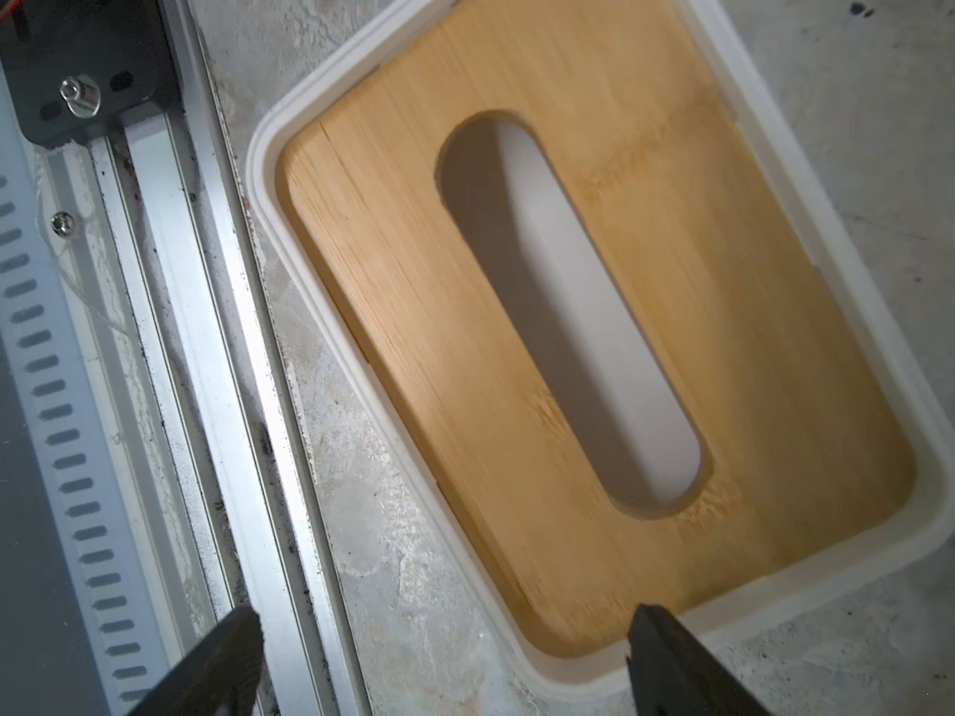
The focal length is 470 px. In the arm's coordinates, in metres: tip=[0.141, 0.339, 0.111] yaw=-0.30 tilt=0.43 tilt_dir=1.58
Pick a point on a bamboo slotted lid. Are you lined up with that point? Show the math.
Bamboo slotted lid: pixel (759, 351)
Spot straight below the gripper: (473, 511)
Error right in the image ≈ 0.090 m
Error up in the image ≈ 0.052 m
Image right, in the arm's axes = (cos(yaw), sin(yaw)) = (cos(-0.30), sin(-0.30)) = (0.955, -0.296)
Image up, in the arm's axes = (-sin(yaw), cos(yaw)) = (0.296, 0.955)
Move = error right × image right + error up × image up = 0.090 × (0.955, -0.296) + 0.052 × (0.296, 0.955) = (0.101, 0.023) m
Goal = tip + move = (0.141, 0.339) + (0.101, 0.023) = (0.242, 0.362) m
Length of the move = √(0.101² + 0.023²) = 0.104 m
Lined up (within 0.02 m)? 0.104 ≥ 0.02, so no
